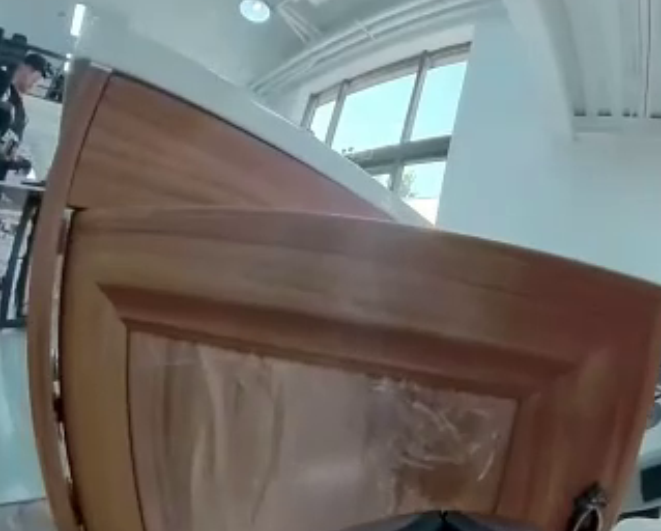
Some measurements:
Operator: By how much does the camera's distance to the spot at (541,104) exceed its distance to the spot at (597,100)?
(1) 0.31 metres (2) 0.68 metres
Robot: 2
Operator: The spot at (572,84) — depth?
(1) 2.31 metres (2) 1.29 metres
Robot: 1
Operator: please estimate depth for the spot at (562,198)
(1) 2.62 metres (2) 10.83 metres (3) 5.33 metres (4) 22.03 metres
Robot: 1
Operator: Am I right that the spot at (566,106) is closer to the camera than the spot at (411,121), or not?
(1) Yes (2) No
Robot: 1
